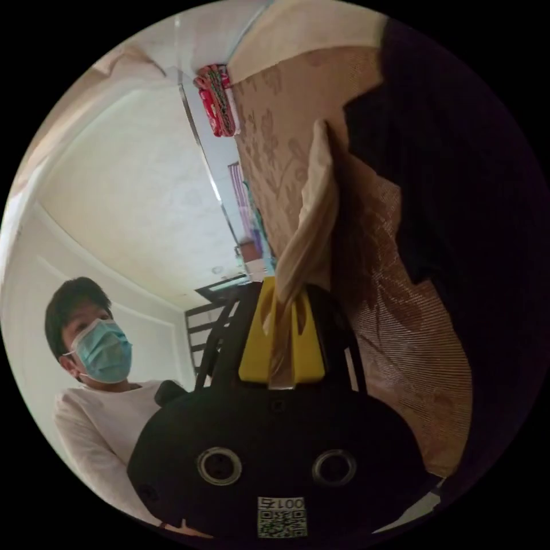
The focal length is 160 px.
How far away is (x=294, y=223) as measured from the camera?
50.4cm

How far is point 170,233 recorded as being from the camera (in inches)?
86.43

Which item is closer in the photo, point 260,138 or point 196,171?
point 260,138

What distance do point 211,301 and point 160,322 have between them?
5.739 ft

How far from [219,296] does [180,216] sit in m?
3.044

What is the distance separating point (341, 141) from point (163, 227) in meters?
2.724

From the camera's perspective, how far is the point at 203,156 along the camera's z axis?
1.403 metres

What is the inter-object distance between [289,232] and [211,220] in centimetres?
214.8

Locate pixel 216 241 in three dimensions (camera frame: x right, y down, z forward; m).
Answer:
(-1.088, -0.718, 2.774)

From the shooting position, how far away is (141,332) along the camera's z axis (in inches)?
102.60

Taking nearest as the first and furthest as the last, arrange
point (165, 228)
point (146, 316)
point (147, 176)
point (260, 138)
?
point (260, 138), point (147, 176), point (165, 228), point (146, 316)

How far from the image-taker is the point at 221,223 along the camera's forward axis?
2.441m

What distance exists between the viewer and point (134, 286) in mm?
2789

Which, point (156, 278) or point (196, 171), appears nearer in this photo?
point (196, 171)

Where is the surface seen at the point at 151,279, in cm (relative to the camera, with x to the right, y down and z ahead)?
(-275.7, -3.5, 293.4)

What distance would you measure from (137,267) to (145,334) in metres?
1.476

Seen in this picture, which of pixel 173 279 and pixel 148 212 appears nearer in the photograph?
pixel 148 212

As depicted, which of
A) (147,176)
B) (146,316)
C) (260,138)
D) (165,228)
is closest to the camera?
(260,138)

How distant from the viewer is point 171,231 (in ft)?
7.092

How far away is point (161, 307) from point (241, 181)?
368.0cm

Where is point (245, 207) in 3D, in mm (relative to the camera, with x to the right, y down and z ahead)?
(-454, -1073, 2202)

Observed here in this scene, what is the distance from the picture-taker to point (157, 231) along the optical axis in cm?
206.0

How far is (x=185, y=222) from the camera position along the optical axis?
2142mm
